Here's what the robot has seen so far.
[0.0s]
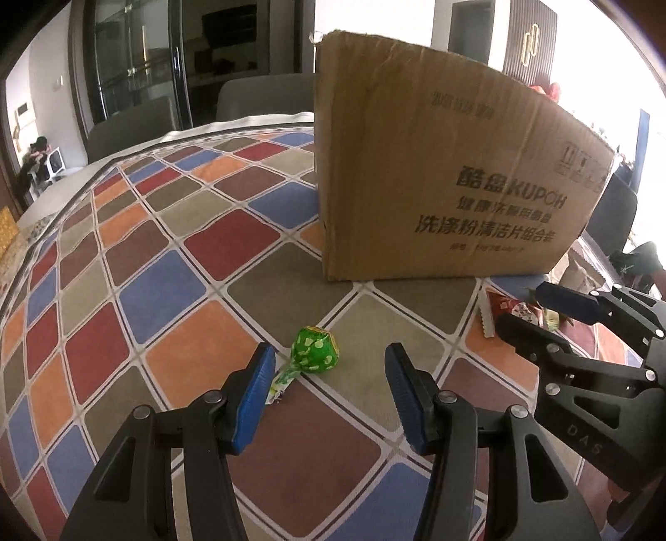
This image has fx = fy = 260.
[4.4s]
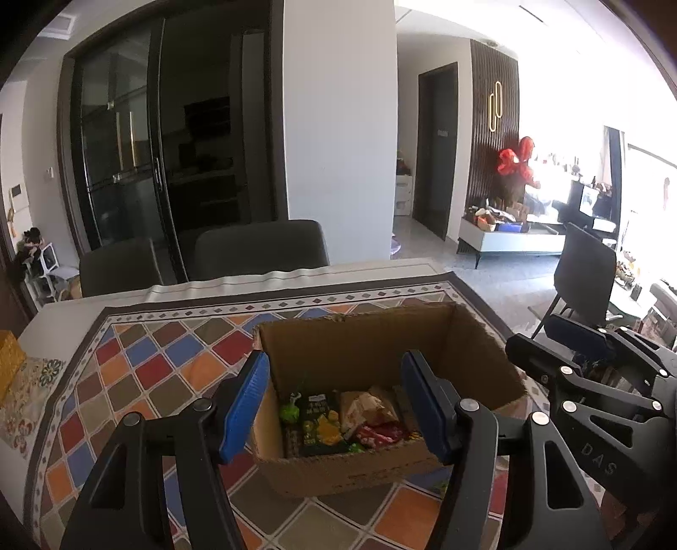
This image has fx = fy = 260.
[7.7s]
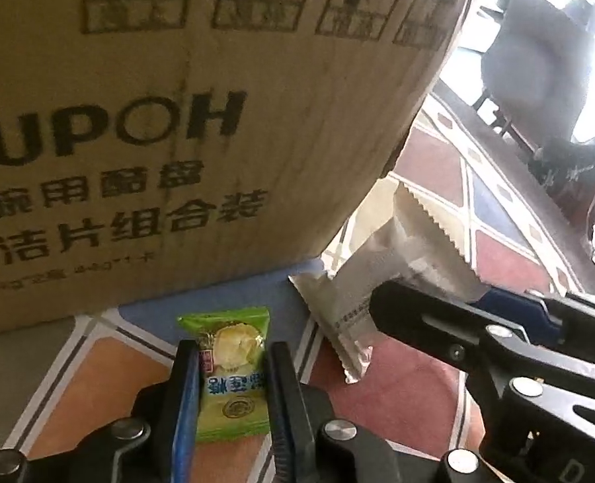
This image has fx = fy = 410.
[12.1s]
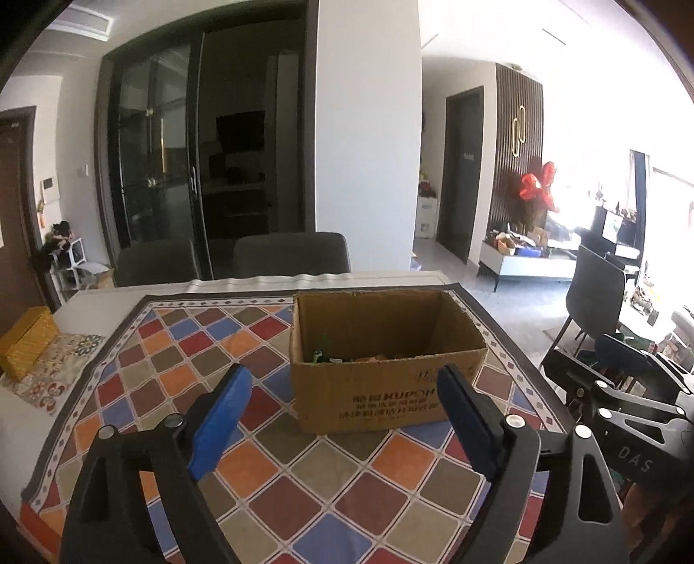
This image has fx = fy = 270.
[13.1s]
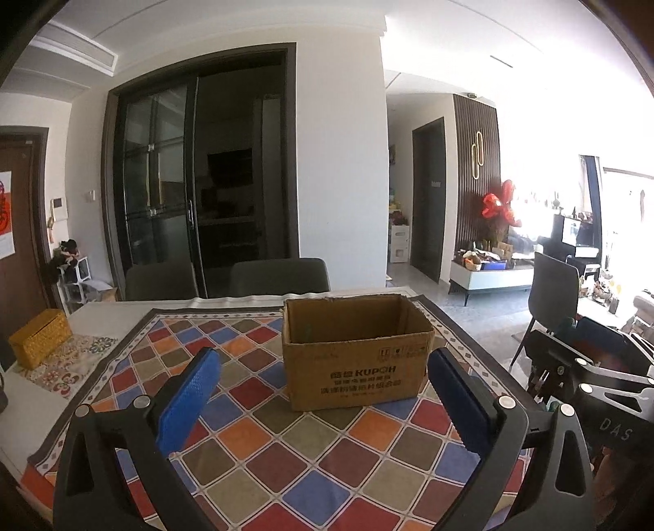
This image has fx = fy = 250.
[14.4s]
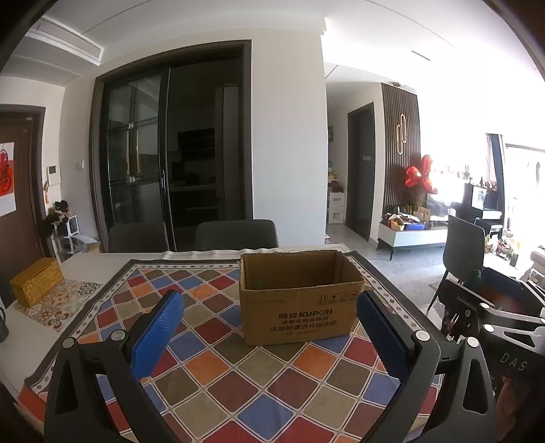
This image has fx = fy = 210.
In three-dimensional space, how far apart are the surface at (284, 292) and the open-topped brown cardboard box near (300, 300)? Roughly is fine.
approximately 3 cm
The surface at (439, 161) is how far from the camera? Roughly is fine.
approximately 229 cm
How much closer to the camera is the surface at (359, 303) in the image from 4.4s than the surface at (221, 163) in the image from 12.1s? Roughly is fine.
239 cm
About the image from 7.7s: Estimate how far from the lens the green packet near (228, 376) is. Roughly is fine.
approximately 11 cm
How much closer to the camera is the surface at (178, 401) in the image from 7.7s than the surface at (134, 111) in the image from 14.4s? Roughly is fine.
127 cm
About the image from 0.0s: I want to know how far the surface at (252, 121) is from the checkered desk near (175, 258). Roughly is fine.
approximately 45 cm
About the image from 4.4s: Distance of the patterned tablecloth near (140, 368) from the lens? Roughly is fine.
approximately 36 cm
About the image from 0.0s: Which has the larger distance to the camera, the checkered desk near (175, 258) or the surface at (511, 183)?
the checkered desk near (175, 258)
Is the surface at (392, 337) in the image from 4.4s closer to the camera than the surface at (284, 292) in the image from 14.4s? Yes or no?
yes
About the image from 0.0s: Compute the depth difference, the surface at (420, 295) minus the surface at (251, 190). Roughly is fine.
approximately -9 cm
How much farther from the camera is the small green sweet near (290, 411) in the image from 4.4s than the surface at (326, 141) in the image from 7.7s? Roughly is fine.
18 cm
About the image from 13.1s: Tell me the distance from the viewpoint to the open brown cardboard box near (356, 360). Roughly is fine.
approximately 35 cm
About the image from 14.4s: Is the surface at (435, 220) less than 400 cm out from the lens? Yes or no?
yes
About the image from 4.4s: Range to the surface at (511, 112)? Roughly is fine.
approximately 172 cm
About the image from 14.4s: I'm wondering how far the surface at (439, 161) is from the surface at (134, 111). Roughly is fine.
approximately 393 cm
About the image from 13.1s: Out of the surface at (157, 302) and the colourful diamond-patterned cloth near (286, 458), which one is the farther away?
the surface at (157, 302)
